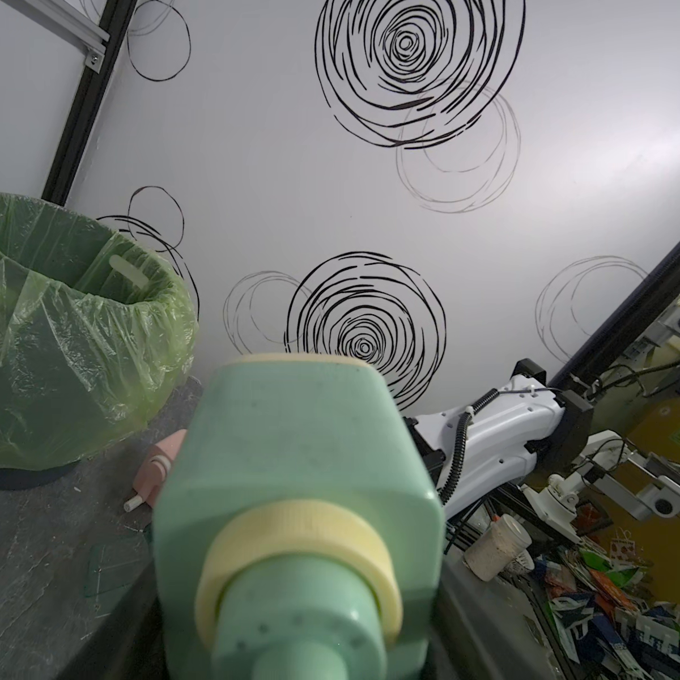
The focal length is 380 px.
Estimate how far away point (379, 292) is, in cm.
73.4
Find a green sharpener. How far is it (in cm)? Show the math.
Pixel: (300, 470)
Endpoints: (153, 516), (444, 516)
Size in the image = 444 - 153 = 291 px
Actual size: about 5.4 cm
Distance from the camera = focal length * actual size / size in the image = 380 * 5.4 / 291 = 7.1 cm
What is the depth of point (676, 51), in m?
0.583
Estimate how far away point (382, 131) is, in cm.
66.3
